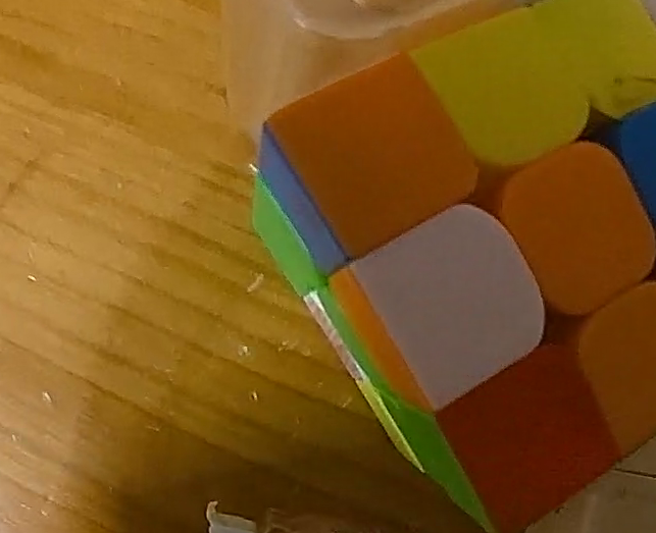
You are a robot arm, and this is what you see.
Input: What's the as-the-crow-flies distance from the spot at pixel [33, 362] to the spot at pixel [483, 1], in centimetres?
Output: 10 cm.
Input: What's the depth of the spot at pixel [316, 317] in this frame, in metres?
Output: 0.11 m.
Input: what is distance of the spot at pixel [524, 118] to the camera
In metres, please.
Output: 0.07 m.
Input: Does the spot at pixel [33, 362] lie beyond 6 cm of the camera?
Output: Yes.
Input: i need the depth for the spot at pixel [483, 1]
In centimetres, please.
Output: 7 cm.
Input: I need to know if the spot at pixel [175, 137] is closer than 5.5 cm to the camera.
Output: No.
